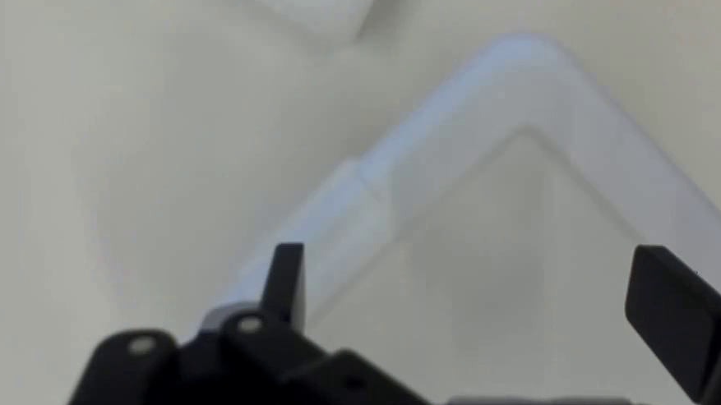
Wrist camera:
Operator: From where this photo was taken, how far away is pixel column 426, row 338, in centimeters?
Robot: It's 33.7 centimeters away.
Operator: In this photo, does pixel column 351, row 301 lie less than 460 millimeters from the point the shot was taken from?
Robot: yes
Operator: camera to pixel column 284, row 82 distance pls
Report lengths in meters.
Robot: Around 0.309 meters.
